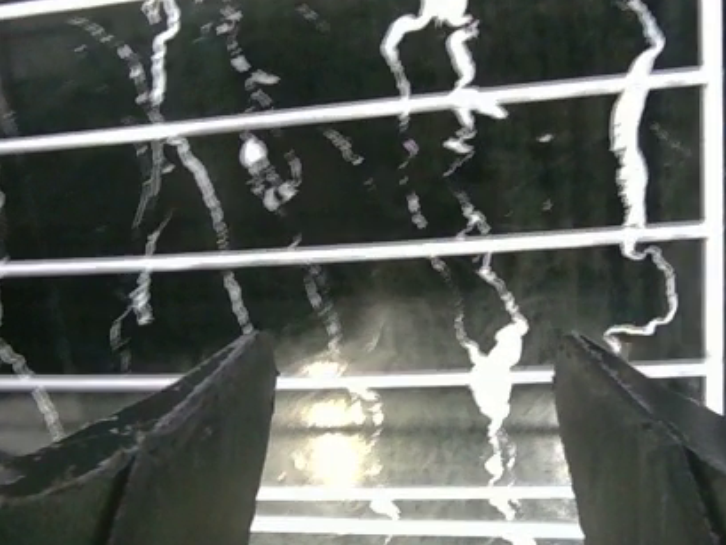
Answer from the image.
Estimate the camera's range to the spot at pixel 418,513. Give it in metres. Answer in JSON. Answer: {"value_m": 0.200}
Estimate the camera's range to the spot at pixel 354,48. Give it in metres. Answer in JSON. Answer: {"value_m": 0.166}
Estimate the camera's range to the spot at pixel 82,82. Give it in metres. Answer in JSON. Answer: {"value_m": 0.185}
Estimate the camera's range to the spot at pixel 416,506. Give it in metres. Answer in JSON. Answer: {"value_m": 0.199}
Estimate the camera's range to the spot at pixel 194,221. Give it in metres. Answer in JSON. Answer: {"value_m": 0.190}
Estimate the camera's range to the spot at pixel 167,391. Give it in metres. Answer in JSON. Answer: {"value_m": 0.110}
